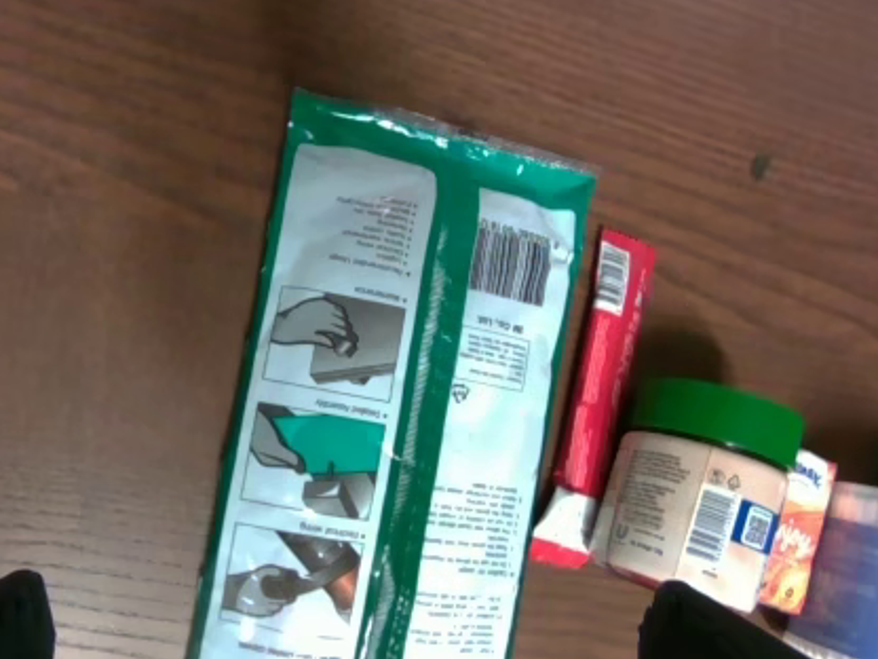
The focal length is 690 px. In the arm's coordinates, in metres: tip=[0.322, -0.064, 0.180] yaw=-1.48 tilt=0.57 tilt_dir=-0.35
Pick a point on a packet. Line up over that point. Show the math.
Packet: pixel (347, 651)
Going straight down, the gripper lands at: (230, 487)
Offset right in the image ~ 0.046 m
Offset up in the image ~ -0.065 m
Image right, in the arm's axes = (cos(yaw), sin(yaw)) = (cos(-1.48), sin(-1.48)) = (0.091, -0.996)
Image up, in the arm's axes = (-sin(yaw), cos(yaw)) = (0.996, 0.091)
Move = offset right * image right + offset up * image up = 0.046 * (0.091, -0.996) + (-0.065) * (0.996, 0.091) = (-0.061, -0.052) m
Goal = tip + move = (0.322, -0.064) + (-0.061, -0.052) = (0.261, -0.116) m
Distance to move = sqrt((-0.061)**2 + (-0.052)**2) = 0.080 m
Lined up before the move (within 0.02 m)? 0.080 >= 0.02, so no
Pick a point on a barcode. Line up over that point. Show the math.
Barcode: pixel (511, 254)
Going straight down, the gripper lands at: (230, 487)
Offset right in the image ~ 0.116 m
Offset up in the image ~ 0.097 m
Image right, in the arm's axes = (cos(yaw), sin(yaw)) = (cos(-1.48), sin(-1.48)) = (0.091, -0.996)
Image up, in the arm's axes = (-sin(yaw), cos(yaw)) = (0.996, 0.091)
Move = offset right * image right + offset up * image up = 0.116 * (0.091, -0.996) + 0.097 * (0.996, 0.091) = (0.107, -0.107) m
Goal = tip + move = (0.322, -0.064) + (0.107, -0.107) = (0.429, -0.171) m
Distance to move = sqrt(0.107**2 + (-0.107)**2) = 0.151 m
Lined up before the move (within 0.02 m)? 0.151 >= 0.02, so no
